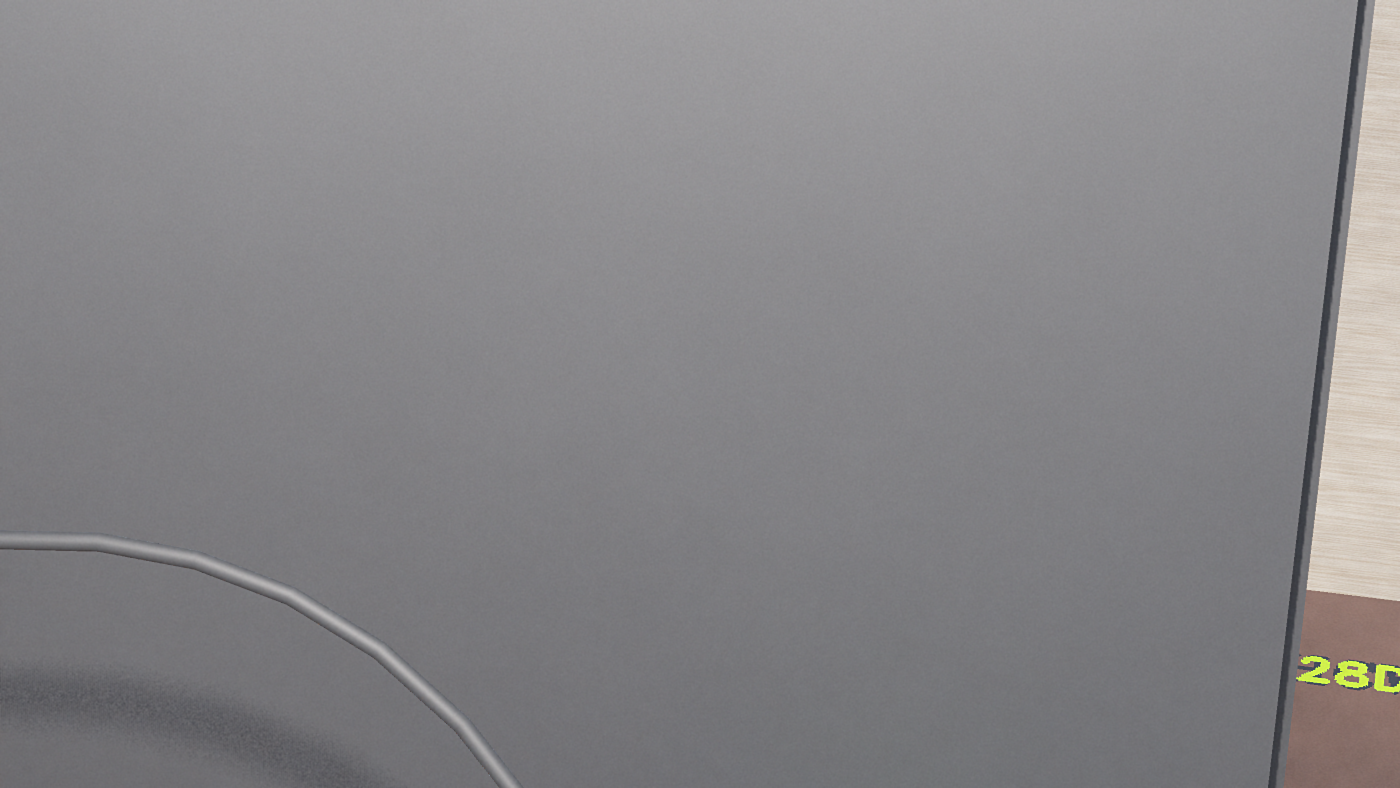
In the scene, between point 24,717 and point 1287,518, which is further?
point 24,717

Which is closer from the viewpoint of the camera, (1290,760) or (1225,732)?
(1225,732)

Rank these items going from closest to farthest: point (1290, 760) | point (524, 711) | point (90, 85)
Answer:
point (90, 85) < point (524, 711) < point (1290, 760)

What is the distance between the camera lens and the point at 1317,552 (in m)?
2.856

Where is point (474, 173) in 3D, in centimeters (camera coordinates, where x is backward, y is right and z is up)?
(-90.1, -4.8, 4.7)

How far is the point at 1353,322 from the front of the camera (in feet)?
10.262

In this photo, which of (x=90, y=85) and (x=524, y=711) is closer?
(x=90, y=85)

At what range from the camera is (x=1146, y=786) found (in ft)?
3.134

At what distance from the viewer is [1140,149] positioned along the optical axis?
0.875 meters

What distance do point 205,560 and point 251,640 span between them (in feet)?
0.334

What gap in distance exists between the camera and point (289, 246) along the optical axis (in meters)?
0.916

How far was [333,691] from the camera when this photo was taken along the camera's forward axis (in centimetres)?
97.5

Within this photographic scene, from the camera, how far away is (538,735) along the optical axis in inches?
38.29

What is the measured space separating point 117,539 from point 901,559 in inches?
6.89

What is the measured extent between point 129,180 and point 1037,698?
0.758ft

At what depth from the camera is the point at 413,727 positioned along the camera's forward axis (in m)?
0.976

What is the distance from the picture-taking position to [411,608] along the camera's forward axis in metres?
0.960

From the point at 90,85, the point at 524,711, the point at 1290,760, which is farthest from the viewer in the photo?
the point at 1290,760

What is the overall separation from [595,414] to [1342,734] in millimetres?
378

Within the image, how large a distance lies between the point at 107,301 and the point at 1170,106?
0.779ft

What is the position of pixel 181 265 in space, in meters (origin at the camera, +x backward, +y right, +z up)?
(-0.923, -0.113, 0.028)

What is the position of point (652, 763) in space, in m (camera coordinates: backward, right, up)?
(-0.972, -0.011, -0.085)

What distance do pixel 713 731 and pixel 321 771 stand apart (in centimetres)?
9.4
